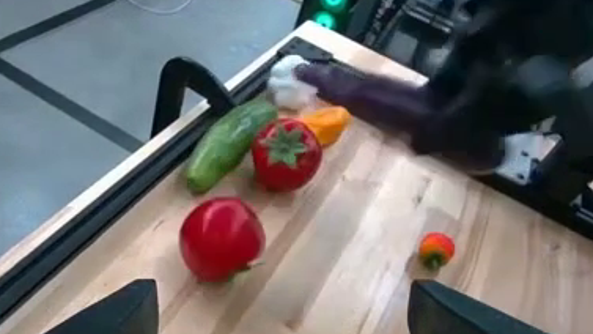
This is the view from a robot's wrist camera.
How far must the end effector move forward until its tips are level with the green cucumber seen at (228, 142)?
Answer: About 40.2 centimetres
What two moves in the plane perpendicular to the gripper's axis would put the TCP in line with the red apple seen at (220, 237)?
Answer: 2.9 centimetres left, 9.6 centimetres down
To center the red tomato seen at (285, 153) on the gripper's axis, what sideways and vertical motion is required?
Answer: 2.8 centimetres right, 5.3 centimetres down
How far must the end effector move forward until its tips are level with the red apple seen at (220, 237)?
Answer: About 27.3 centimetres
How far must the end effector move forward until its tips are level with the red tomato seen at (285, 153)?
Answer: About 37.8 centimetres
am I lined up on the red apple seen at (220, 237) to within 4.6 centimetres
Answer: No
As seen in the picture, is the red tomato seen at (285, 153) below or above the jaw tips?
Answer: Above
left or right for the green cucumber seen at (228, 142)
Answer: Left
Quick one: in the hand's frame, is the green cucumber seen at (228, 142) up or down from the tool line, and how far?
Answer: 4.8 centimetres down
